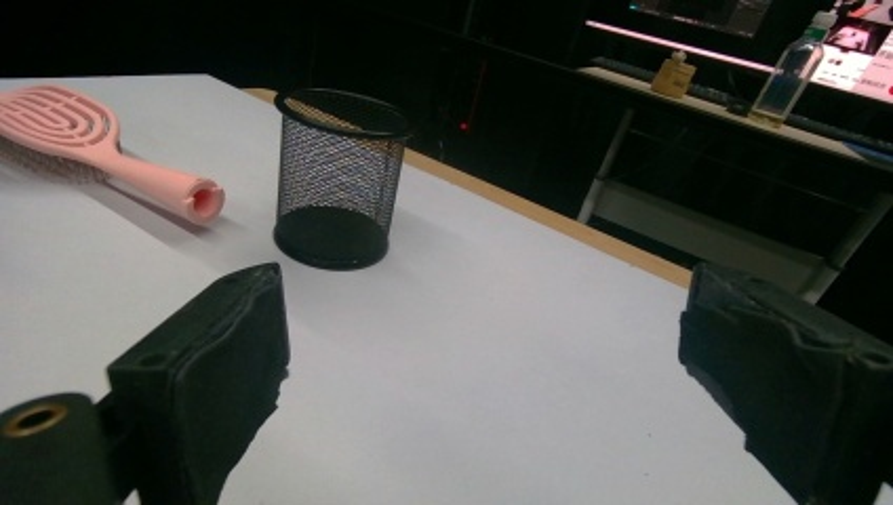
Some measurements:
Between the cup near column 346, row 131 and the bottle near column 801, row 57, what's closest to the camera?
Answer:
cup
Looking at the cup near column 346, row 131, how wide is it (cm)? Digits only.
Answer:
7.4
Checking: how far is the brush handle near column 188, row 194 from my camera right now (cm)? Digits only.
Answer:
28.9
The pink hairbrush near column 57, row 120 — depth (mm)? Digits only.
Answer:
327
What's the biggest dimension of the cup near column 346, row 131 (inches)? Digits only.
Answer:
5.0
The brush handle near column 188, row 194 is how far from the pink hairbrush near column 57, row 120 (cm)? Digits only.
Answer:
13.5
